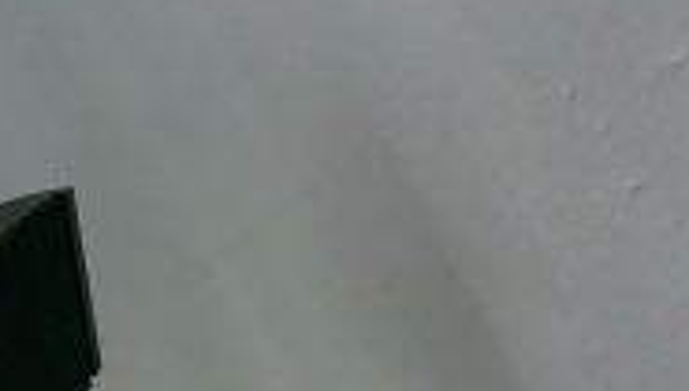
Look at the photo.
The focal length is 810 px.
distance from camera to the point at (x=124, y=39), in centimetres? about 21.2 centimetres
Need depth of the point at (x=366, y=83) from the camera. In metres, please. about 0.206 metres
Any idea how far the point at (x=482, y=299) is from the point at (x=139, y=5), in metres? about 0.115 metres
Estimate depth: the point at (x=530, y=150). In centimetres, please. about 20.2 centimetres
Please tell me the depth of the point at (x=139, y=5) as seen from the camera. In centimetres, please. about 21.2 centimetres
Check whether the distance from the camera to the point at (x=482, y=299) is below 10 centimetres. no
